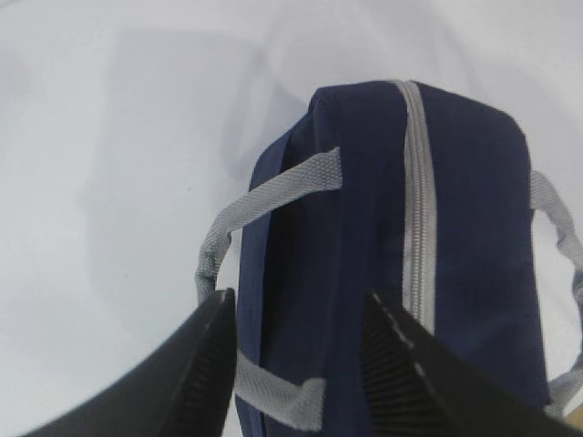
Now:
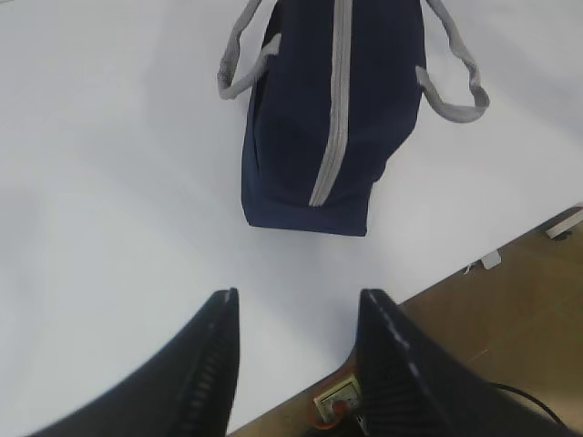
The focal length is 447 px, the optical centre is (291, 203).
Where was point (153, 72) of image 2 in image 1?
[98, 185]
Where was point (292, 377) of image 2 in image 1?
out of view
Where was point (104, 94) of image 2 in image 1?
[22, 232]
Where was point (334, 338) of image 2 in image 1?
out of view
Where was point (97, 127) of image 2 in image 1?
[16, 293]
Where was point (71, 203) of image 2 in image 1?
out of view
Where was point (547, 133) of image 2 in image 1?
out of view
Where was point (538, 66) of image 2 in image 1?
out of view
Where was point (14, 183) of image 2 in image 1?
out of view
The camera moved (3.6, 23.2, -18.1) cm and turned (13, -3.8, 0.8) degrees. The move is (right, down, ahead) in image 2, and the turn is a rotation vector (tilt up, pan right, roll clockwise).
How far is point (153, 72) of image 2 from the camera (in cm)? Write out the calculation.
In image 1: (98, 185)
Lens distortion: small
Without the rotation = (98, 185) rotated by (-13, 3.8, -0.8) degrees = (130, 289)
Parallax in y = 289 − 72 = 217 px
Pixels from centre = 289 − 203 = 86 px
Depth = (focal length × move down − pixels from centre × move ahead) / parallax = (447 × 23.2 − 86 × (-18.1)) / 217 = (10370.4 − (-1556.6)) / 217 = 11927 / 217 = 55.0 cm
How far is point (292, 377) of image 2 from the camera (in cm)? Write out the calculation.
In image 1: out of view, so can't triangulate
Depth by eye ≈ 42.7 cm
